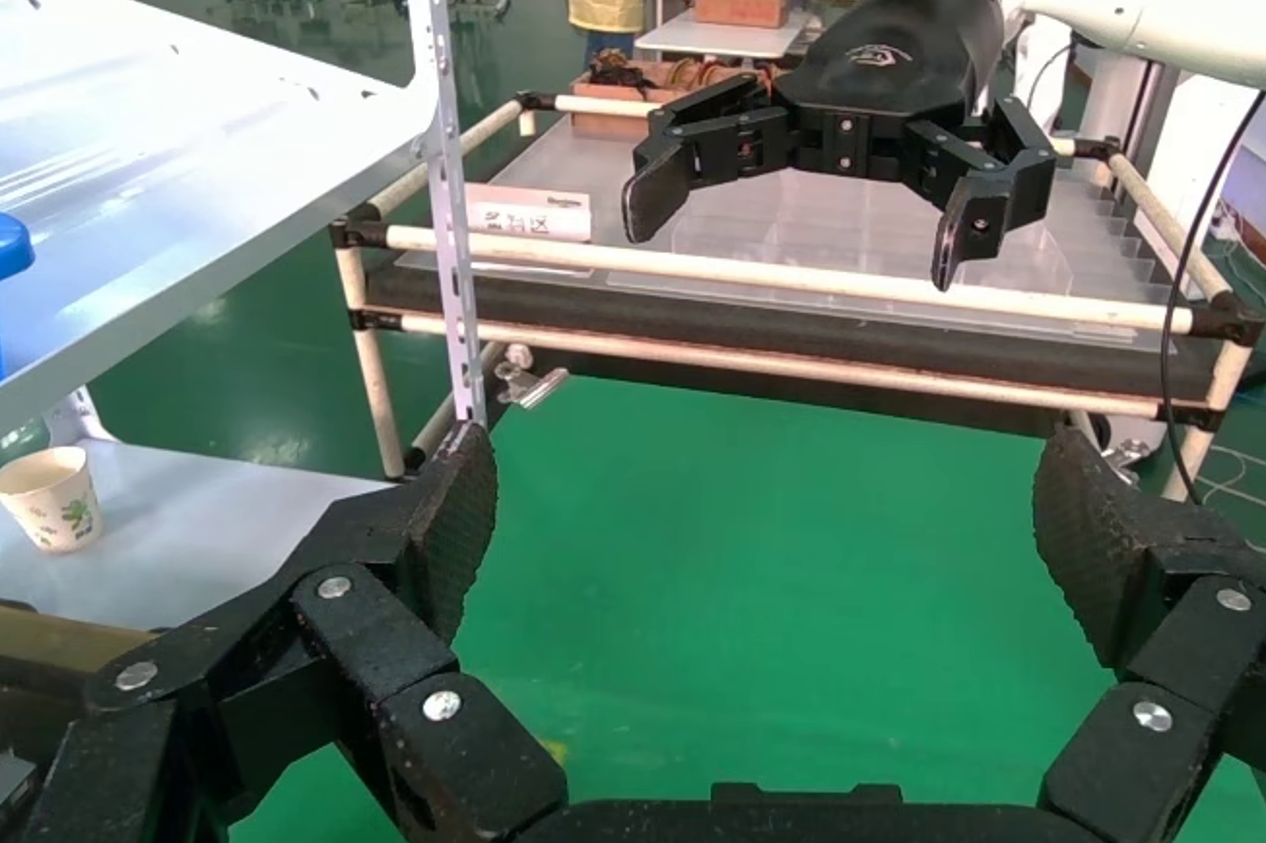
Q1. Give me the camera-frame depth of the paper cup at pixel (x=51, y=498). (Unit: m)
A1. 0.764 m

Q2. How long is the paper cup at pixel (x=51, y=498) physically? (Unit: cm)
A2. 9.8 cm

